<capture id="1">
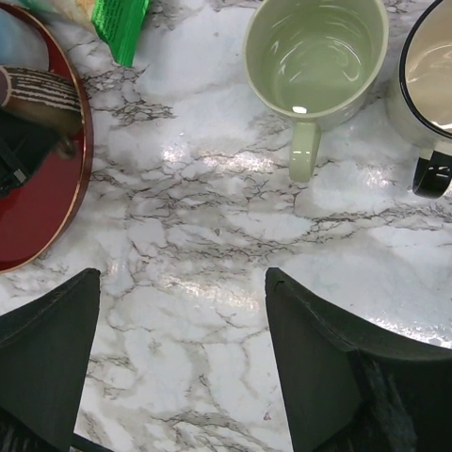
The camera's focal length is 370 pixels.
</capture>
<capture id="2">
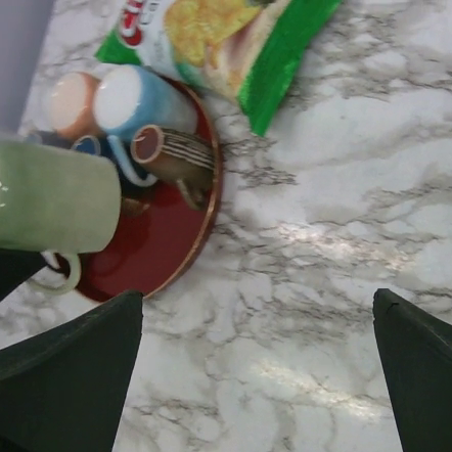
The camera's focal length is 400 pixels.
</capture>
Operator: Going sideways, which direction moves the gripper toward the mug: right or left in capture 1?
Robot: right
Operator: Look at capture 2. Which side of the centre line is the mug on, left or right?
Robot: left
